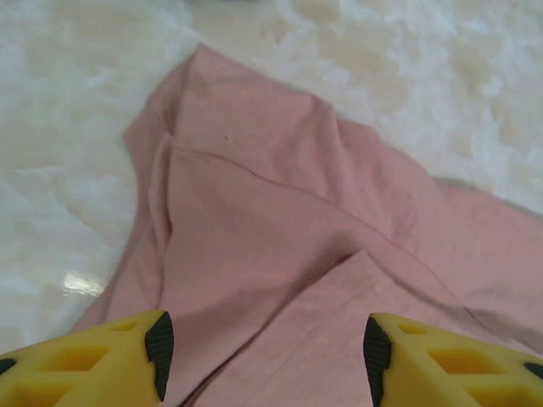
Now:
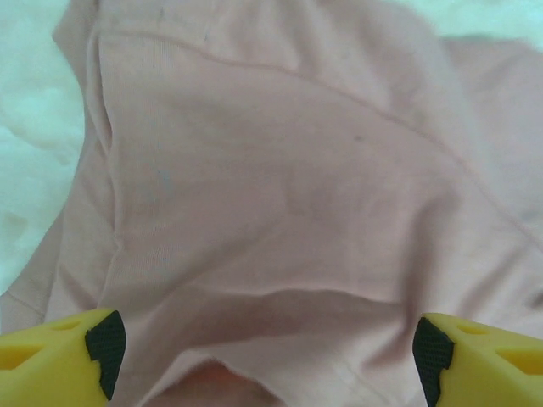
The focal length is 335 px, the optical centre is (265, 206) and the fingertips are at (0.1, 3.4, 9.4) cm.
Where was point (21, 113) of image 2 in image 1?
[78, 194]
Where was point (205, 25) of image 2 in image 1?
[256, 150]
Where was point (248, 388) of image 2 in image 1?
out of view
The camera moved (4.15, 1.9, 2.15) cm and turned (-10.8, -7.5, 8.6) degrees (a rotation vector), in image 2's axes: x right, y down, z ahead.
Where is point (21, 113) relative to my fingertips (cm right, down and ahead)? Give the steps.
In image 1: (78, 194)
Lens distortion: small
Without the rotation = (78, 194) rotated by (10.8, 7.5, -8.6) degrees = (125, 156)
Disparity in x = 125 - 21 = 104 px
Pixels from centre = 125 - 265 = -140 px
Depth = (focal length * move right - pixels from centre * move ahead) / disparity = (335 * 4.15 - (-140) * 2.15) / 104 = (1390.25 - (-301)) / 104 = 1691.25 / 104 = 16.3 cm
Right of the camera: about -12.1 cm
Down from the camera: about -4.6 cm
Offset = (right, down, depth) - fingertips = (-12.1, -4.6, 16.3) - (0.1, 3.4, 9.4) = (-12.2, -8.0, 6.9) cm
If I closed now, would that point be between the fingertips? no
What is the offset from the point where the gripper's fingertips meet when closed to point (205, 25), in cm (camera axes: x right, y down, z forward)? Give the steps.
In image 1: (256, 150)
Lens distortion: small
Without the rotation = (256, 150) rotated by (10.8, 7.5, -8.6) degrees = (287, 81)
Disparity in x = 287 - 205 = 82 px
Pixels from centre = 287 - 265 = 22 px
Depth = (focal length * move right - pixels from centre * move ahead) / disparity = (335 * 4.15 - 22 * 2.15) / 82 = (1390.25 - 47.3) / 82 = 1342.95 / 82 = 16.4 cm
Right of the camera = (x - centre x) * depth / focal length = (205 - 265) * 16.4 / 335 = -2.9 cm
Down from the camera = (y - centre y) * depth / focal length = (25 - 206) * 16.4 / 335 = -8.9 cm
Offset = (right, down, depth) - fingertips = (-2.9, -8.9, 16.4) - (0.1, 3.4, 9.4) = (-3.0, -12.3, 7.0) cm
If I closed now, would that point be between the fingertips? no
